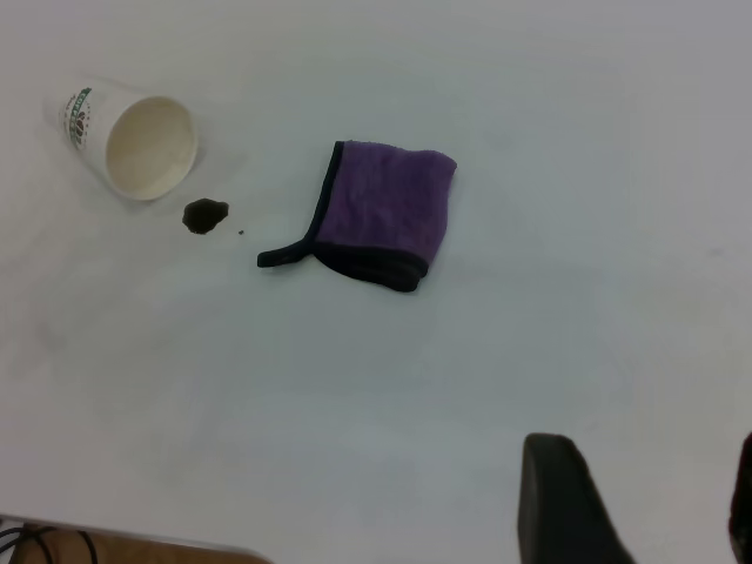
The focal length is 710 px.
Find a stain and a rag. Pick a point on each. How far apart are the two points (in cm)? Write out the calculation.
Stain: pixel (203, 216), depth ≈ 61.2 cm
Rag: pixel (383, 214), depth ≈ 57.8 cm
Offset in the image plane ≈ 15.3 cm
Depth offset = 61.2 - 57.8 = 3.4 cm
Distance = √(offset in the image plane² + depth offset²) = √(15.3² + 3.4²) = 15.7 cm
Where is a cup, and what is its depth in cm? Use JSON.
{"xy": [129, 142], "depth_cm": 60.2}
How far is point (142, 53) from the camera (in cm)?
72.3
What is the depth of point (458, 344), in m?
0.53
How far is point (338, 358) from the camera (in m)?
0.53
